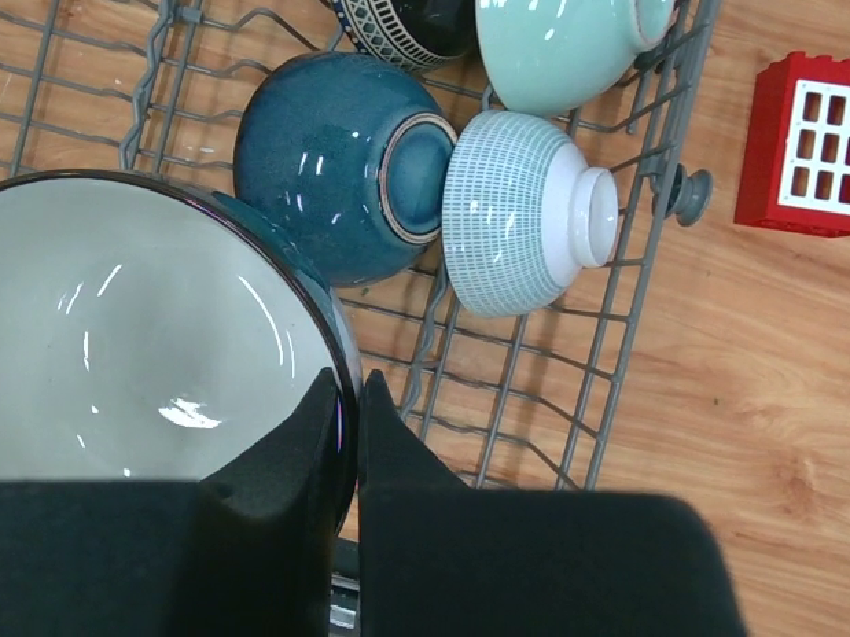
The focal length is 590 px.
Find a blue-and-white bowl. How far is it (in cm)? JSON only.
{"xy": [517, 212], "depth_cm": 26.9}
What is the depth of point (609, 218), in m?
0.295
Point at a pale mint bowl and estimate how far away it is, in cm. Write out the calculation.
Location: (558, 33)
Edge pixels: (479, 48), (654, 48)
Size in the image = 654 - 479 = 175 px
Actual size ≈ 8.4 cm
Distance = focal length · actual size / size in the image = 590 · 8.4 / 175 = 28.3 cm
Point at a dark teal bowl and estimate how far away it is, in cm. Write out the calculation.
Location: (345, 164)
Edge pixels: (264, 81), (437, 238)
Size in the image = √((437 - 264)² + (238 - 81)²) = 234 px
Actual size ≈ 10.8 cm
Distance = focal length · actual size / size in the image = 590 · 10.8 / 234 = 27.2 cm
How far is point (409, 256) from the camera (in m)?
0.291
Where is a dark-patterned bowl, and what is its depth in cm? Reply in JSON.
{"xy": [405, 13], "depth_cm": 28.6}
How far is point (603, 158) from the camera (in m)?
0.371
